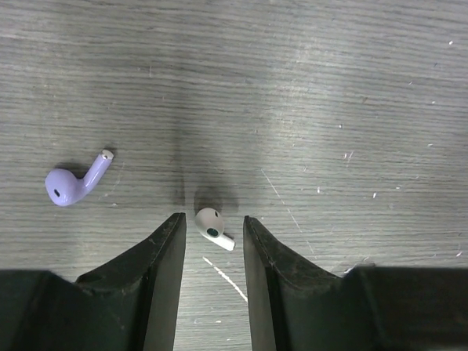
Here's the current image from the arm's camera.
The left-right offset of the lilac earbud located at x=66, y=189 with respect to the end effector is 62 mm to the left.
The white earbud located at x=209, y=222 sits 7 mm from the gripper's fingertips.
